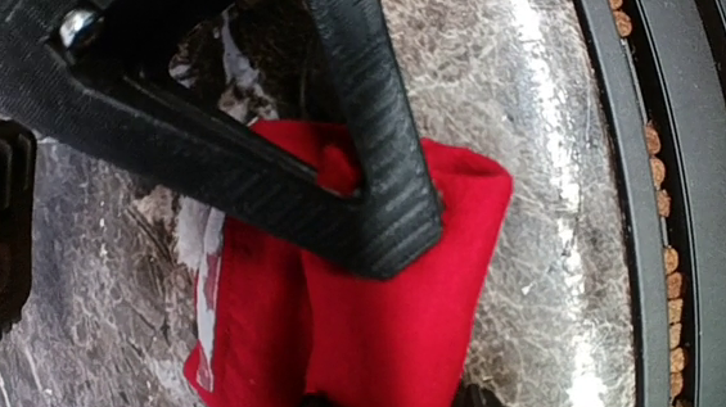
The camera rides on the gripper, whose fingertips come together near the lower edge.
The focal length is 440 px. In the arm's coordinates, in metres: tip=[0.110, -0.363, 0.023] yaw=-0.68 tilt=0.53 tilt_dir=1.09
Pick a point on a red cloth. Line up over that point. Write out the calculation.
Red cloth: pixel (275, 335)
Going straight down, the gripper lands at: (398, 406)
Offset right in the picture: about -0.027 m
Offset up in the picture: about 0.016 m
Picture right, in the arm's axes = (cos(yaw), sin(yaw)) = (cos(-0.68), sin(-0.68)) = (0.778, -0.629)
Picture up, in the arm's axes = (-sin(yaw), cos(yaw)) = (0.629, 0.778)
Move = offset right * picture right + offset up * picture up = -0.027 * (0.778, -0.629) + 0.016 * (0.629, 0.778) = (-0.011, 0.029) m
Goal = tip + move = (0.110, -0.363) + (-0.011, 0.029) = (0.099, -0.334) m
Length of the move = sqrt((-0.011)^2 + 0.029^2) = 0.031 m
Lined up to begin with (within 0.02 m)? 0.031 >= 0.02, so no
